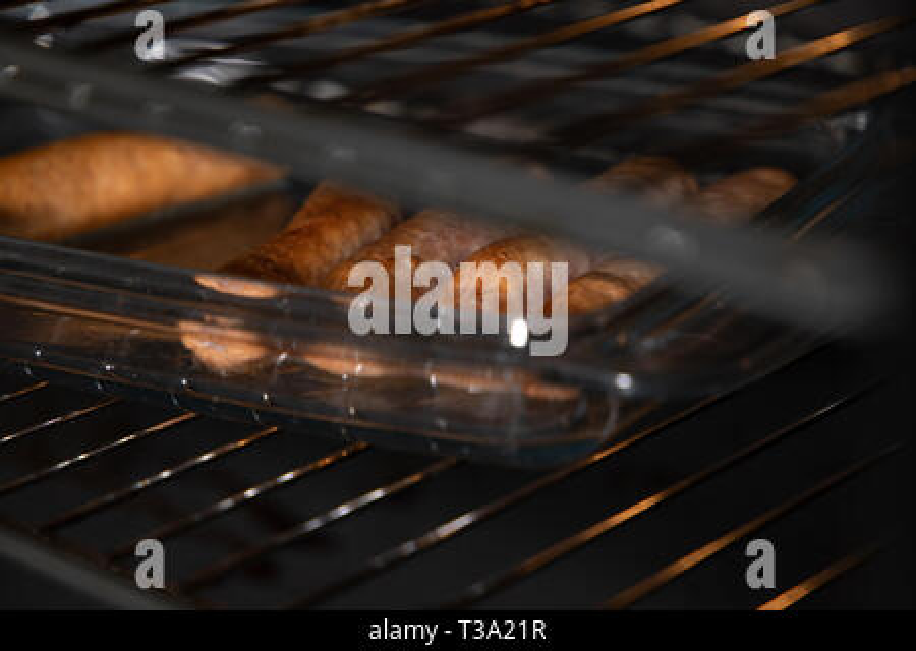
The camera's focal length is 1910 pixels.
Prompt: Estimate the real-world distance between the point at <220, 326> and the grilled sausage link at <707, 204>.
Response: 8.3 in

Prompt: Could you estimate how far the grilled sausage link at <707, 204> is from the camera?
Response: 29.8 in

Prompt: please estimate depth for the point at <220, 326>
Response: 25.9 in

Prompt: Say the depth of the point at <110, 428>.
Response: 29.1 in

Prompt: In terms of depth, which comes first from the camera: the point at <697, 234> or the point at <92, 153>?
Response: The point at <697, 234>

Prompt: What distance is there between the point at <697, 234> and the point at <92, 153>?
Response: 20.2 in

